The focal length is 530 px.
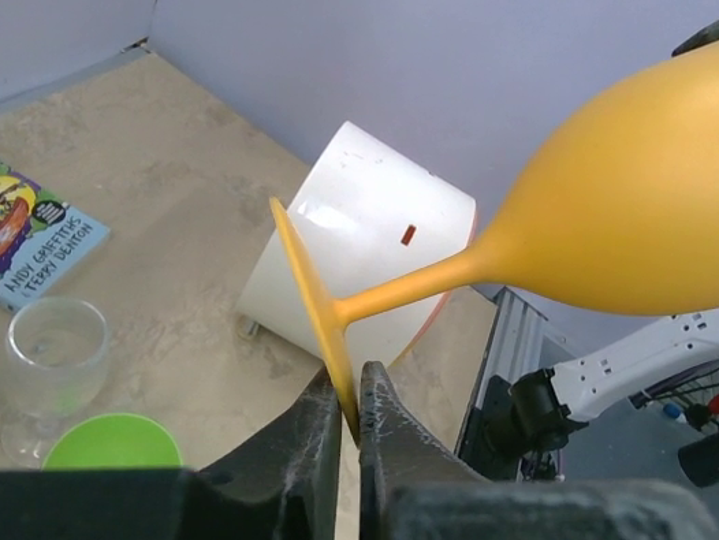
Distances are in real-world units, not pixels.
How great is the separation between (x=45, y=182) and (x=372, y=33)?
0.468 meters

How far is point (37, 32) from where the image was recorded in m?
0.677

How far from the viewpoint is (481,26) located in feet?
2.305

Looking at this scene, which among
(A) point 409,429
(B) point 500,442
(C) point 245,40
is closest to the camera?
(A) point 409,429

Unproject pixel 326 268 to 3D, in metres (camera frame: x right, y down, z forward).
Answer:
(-0.031, -0.001, 0.495)

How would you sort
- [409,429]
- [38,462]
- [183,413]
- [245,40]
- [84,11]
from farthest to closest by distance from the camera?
[245,40], [84,11], [183,413], [38,462], [409,429]

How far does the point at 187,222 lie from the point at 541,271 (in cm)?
61.6

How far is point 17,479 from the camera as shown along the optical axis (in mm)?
34

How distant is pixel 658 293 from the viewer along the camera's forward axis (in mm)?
146

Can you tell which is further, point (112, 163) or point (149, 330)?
point (112, 163)

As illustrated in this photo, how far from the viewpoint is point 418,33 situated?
0.738 meters

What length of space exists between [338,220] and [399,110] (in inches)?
15.16

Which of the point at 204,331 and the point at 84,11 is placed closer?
the point at 204,331

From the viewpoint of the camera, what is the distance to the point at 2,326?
0.519m

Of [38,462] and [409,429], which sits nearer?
[409,429]

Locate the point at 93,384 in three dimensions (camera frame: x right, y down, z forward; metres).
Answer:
(-0.193, 0.084, 0.390)

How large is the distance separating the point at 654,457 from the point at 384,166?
0.702m

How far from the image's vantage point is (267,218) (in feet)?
2.525

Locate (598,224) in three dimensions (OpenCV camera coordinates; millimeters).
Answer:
(64, -12, 141)

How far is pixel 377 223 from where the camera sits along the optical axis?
496mm

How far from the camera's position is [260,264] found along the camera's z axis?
1.662 feet

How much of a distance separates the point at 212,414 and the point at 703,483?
813 mm

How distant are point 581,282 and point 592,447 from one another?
2.515 ft
